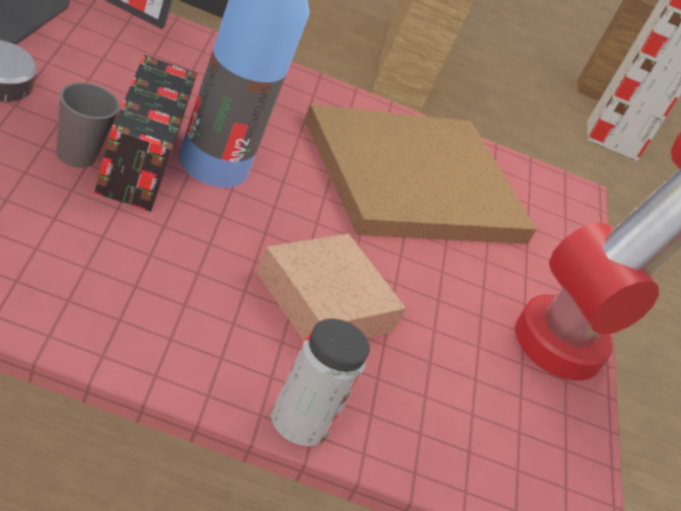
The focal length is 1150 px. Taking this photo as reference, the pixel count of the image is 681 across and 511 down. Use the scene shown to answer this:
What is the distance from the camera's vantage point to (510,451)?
47.51 inches

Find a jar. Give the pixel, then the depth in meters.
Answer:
[320,381], 1.049 meters

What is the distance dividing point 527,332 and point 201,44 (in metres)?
0.617

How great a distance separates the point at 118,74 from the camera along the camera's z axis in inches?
57.67

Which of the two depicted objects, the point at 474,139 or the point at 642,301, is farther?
the point at 474,139

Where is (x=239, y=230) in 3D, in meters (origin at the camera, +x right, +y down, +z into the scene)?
(-0.116, -0.029, 1.319)

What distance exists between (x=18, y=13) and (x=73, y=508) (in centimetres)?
84.8

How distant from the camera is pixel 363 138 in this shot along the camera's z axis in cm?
150.3

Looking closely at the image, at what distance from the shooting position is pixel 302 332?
122.0 cm

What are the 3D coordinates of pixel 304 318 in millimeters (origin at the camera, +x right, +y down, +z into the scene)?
(-38, 67, 1214)

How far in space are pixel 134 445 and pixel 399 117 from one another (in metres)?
0.833

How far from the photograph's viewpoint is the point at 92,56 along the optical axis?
4.840 feet

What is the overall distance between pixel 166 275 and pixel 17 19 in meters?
0.460

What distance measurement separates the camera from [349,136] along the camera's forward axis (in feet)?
4.903

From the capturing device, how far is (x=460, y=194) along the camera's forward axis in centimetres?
148.5

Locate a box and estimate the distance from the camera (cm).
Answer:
(145,133), 123.6 cm

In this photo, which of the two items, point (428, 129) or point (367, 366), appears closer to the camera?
point (367, 366)

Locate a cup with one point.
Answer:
[80, 129]

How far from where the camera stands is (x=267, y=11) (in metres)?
1.219

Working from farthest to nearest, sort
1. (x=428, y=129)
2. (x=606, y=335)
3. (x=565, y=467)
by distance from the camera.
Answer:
(x=428, y=129) → (x=606, y=335) → (x=565, y=467)
